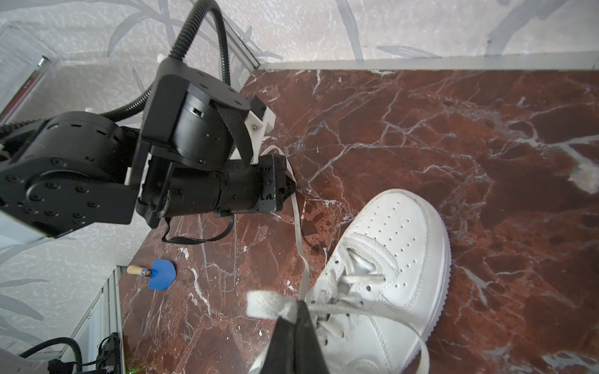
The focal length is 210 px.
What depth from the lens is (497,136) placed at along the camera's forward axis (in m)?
0.231

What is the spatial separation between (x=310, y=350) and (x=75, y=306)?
899mm

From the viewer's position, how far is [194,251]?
1.448 feet

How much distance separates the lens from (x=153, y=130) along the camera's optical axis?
0.495 ft

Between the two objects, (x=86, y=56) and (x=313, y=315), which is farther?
(x=86, y=56)

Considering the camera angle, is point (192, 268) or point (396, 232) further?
point (192, 268)

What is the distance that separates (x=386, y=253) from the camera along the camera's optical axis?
18.4 cm

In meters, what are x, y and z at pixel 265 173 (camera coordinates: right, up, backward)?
(-0.042, 0.015, -0.257)

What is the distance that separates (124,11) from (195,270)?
569mm

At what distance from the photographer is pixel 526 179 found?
20.5cm

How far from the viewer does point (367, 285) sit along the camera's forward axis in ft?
0.580

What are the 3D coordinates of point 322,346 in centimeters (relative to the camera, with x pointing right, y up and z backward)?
(1.6, -11.0, -15.5)

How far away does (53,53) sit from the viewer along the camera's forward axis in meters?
0.425

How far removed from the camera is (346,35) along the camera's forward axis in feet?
1.311

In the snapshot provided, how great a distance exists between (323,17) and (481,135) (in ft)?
1.060

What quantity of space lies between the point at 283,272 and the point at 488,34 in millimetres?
391

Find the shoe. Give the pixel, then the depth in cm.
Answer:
[392, 253], 18.4 cm

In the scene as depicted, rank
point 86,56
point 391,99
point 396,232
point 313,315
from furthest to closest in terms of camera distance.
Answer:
1. point 86,56
2. point 391,99
3. point 396,232
4. point 313,315
